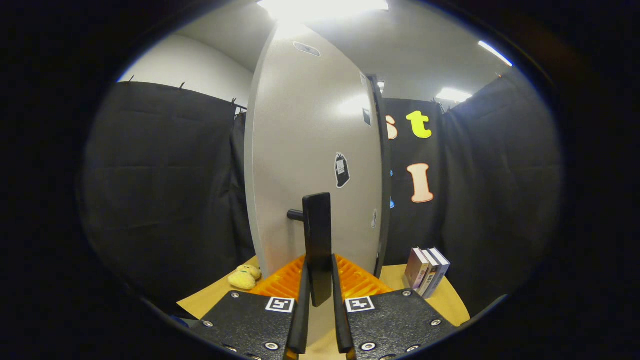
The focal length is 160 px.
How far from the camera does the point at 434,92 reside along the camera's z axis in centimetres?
155.0

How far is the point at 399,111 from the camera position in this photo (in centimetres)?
110.3

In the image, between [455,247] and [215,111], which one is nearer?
[455,247]

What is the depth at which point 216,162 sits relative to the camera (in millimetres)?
1022

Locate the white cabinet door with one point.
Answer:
(310,149)

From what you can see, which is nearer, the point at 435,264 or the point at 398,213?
the point at 435,264

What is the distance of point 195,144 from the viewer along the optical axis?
85.7cm

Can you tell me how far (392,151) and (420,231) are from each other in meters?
0.690

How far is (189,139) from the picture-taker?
799mm

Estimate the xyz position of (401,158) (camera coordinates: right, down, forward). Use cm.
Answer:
(55.9, -23.1, 108.2)

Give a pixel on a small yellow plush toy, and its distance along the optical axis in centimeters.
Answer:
(245, 278), 52.6 centimeters

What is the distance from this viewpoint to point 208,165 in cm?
95.7

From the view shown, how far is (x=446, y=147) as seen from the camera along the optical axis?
96.2 cm

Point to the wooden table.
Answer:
(210, 297)

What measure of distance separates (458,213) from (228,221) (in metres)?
1.581

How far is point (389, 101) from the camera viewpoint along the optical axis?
1122mm

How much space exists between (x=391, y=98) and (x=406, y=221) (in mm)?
1138

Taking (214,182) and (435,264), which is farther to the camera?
(214,182)

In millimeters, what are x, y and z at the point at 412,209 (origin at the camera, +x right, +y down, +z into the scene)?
(613, 181, 1015)

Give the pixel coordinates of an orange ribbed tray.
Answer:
(360, 280)

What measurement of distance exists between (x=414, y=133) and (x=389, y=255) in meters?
1.065
